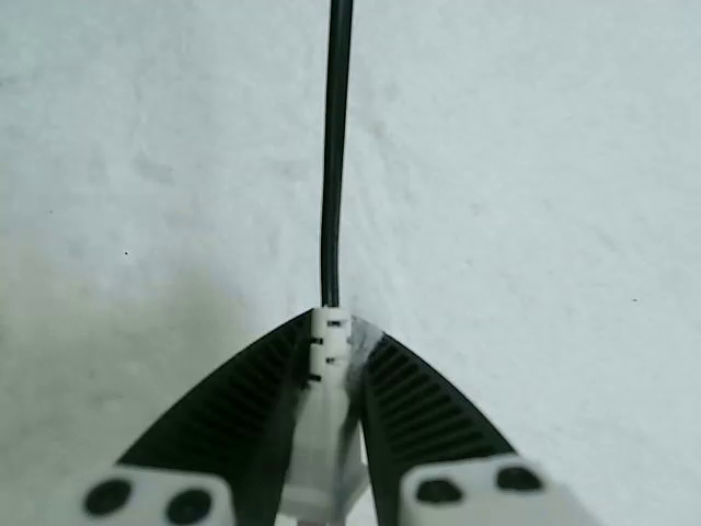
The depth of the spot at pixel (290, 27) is 8.3 in.
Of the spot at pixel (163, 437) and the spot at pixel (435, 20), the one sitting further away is the spot at pixel (435, 20).
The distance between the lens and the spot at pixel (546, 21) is 8.9 in.
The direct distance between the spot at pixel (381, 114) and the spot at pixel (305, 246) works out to 2.6 in.
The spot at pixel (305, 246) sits 7.6 in from the camera.
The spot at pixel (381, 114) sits 8.1 in from the camera.
